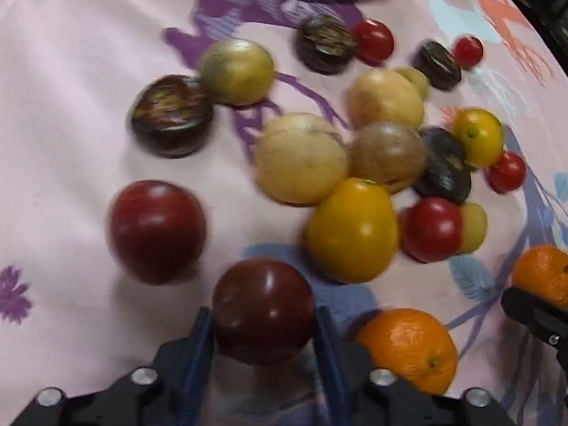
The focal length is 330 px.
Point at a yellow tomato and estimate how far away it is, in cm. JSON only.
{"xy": [352, 232], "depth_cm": 11.9}
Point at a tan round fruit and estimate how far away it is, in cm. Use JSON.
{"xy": [302, 155], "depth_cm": 12.5}
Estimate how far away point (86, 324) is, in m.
0.121
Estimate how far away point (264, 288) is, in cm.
10.5
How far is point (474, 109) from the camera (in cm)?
15.9
